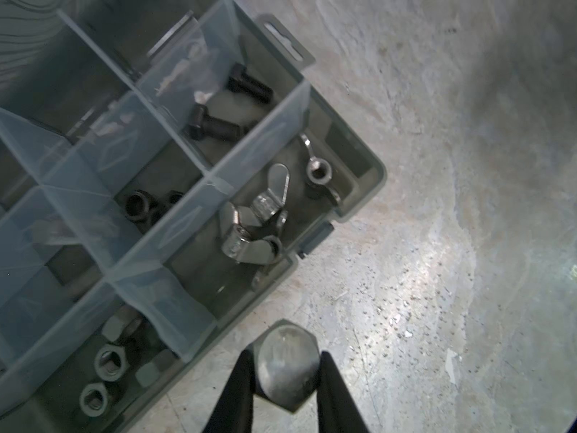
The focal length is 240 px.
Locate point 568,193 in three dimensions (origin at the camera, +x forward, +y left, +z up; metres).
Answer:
(0.179, -0.198, 0.015)

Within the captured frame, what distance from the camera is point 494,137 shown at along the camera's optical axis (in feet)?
0.600

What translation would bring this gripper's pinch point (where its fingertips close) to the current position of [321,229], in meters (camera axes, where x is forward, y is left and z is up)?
(0.044, -0.022, 0.046)

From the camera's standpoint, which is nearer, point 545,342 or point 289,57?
point 289,57

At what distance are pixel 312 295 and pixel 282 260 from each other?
0.135 feet

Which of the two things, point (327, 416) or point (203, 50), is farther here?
point (203, 50)

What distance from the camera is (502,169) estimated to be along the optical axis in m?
0.181

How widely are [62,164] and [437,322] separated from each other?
0.262 metres

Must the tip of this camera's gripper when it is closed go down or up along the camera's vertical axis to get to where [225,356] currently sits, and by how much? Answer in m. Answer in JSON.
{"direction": "down", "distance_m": 0.045}

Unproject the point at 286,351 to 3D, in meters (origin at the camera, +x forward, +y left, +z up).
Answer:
(0.082, 0.001, -0.043)

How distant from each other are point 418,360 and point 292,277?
0.105 metres

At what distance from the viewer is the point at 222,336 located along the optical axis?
16.7 cm

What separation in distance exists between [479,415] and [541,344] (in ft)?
0.210

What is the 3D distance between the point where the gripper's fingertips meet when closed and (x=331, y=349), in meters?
0.098

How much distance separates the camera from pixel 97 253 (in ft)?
0.425

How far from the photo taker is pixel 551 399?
6.69 inches

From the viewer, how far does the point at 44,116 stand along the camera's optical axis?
0.166 metres

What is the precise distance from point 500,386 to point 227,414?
0.207 m

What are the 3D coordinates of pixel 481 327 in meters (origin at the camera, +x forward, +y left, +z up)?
(0.174, -0.137, -0.074)

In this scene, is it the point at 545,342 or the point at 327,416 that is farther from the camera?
the point at 545,342

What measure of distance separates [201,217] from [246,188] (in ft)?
0.126

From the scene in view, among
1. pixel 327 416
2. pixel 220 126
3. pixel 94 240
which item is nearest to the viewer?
pixel 327 416

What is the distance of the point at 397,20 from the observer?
19.1 cm

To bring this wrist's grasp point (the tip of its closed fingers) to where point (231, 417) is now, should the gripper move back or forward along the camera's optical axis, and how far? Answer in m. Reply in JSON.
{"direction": "back", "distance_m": 0.032}

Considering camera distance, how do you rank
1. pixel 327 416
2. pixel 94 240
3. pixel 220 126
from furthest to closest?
pixel 220 126 > pixel 94 240 > pixel 327 416

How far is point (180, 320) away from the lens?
0.476ft

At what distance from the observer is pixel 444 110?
0.185 metres
